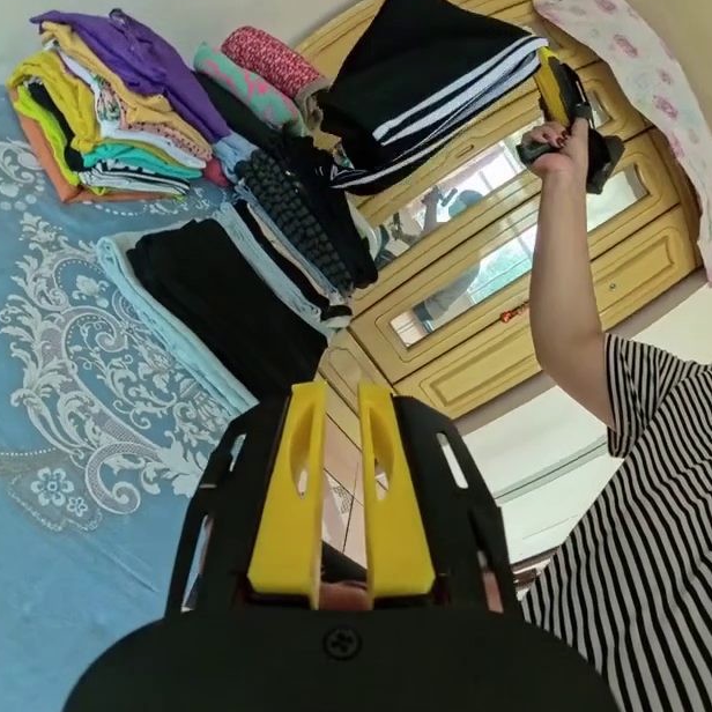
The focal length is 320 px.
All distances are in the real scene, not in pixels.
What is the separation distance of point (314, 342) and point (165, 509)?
433mm

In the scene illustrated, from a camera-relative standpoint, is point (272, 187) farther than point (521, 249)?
No

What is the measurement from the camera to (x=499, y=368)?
1497mm

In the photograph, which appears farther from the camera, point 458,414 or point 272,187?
point 458,414

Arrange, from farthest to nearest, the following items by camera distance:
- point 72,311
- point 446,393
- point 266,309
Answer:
point 446,393 → point 266,309 → point 72,311

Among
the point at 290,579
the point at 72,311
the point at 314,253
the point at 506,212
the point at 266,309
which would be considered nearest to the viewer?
the point at 290,579

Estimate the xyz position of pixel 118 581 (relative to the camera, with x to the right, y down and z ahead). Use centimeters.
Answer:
(-21.5, 19.6, 19.6)

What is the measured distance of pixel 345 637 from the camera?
0.043m

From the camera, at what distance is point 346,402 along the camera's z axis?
1.572 meters

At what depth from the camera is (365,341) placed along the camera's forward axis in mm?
1496

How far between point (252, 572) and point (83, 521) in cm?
28.7

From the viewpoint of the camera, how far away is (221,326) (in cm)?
42.6

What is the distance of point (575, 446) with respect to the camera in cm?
161.7

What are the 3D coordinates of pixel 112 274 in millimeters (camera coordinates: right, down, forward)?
(-323, -120, 359)

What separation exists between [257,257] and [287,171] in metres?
0.215

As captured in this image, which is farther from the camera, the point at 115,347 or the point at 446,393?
the point at 446,393

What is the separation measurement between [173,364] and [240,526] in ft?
1.331

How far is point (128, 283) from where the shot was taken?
0.364 m

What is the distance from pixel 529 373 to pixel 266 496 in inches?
65.94

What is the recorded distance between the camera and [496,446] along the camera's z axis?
5.402 ft

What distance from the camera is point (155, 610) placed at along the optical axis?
0.208 metres

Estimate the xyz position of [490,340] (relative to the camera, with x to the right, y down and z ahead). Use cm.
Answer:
(62.3, -8.3, 144.6)

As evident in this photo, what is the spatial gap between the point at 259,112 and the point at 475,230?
0.922 meters
